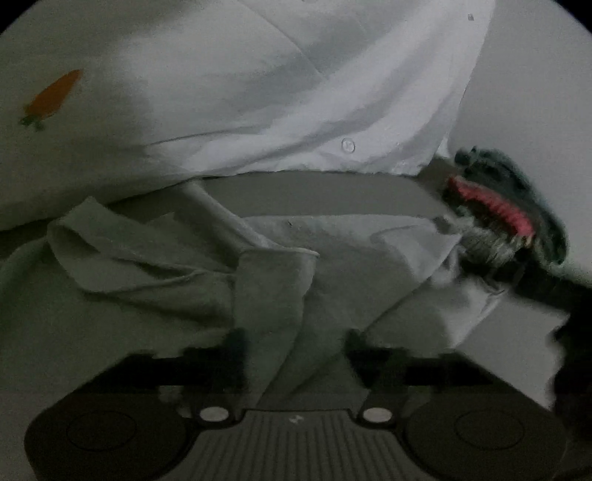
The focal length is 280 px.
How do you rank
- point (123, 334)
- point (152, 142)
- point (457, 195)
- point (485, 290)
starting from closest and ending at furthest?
point (123, 334) → point (152, 142) → point (485, 290) → point (457, 195)

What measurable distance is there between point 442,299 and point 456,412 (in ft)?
0.777

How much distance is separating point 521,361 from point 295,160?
43.5 centimetres

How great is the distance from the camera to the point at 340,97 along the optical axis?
1.143 ft

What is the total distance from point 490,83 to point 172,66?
732mm

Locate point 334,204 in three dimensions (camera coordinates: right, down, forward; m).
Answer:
(0.051, -0.088, 0.386)

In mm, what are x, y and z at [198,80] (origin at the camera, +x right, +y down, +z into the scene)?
(-101, -187, 219)

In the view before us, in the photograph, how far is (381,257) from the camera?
28.3 centimetres

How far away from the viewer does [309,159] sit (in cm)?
43.4

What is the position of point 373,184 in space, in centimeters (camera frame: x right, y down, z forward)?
(13.7, -14.9, 48.0)

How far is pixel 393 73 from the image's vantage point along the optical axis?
0.340 meters

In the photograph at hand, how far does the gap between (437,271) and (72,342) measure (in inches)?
14.10

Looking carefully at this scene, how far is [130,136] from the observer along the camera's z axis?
8.61 inches

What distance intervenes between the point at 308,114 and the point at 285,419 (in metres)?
0.385

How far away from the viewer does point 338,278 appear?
0.812 ft

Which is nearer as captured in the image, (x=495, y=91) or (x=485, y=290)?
(x=485, y=290)

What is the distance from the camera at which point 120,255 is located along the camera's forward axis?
18.5 cm

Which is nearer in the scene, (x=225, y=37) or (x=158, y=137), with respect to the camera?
(x=225, y=37)

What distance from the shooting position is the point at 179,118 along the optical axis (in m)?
0.240

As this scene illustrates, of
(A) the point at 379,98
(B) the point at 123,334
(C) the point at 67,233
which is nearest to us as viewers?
(B) the point at 123,334

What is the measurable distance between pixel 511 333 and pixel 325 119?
1.301 ft

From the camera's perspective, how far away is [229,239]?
8.05 inches

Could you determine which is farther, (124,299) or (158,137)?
(158,137)
